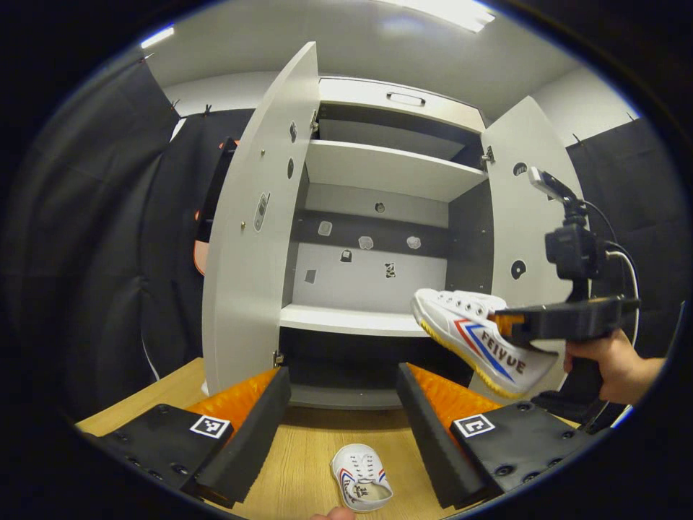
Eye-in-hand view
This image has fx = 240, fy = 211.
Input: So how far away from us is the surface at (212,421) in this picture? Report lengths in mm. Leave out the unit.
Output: 61
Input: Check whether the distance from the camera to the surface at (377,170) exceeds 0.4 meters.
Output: Yep.
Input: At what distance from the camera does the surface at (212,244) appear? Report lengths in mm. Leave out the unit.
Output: 179
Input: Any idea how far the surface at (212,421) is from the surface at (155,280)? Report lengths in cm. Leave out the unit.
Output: 100.3
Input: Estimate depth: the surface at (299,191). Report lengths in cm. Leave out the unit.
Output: 56.6
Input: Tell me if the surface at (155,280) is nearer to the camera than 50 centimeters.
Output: Nope.
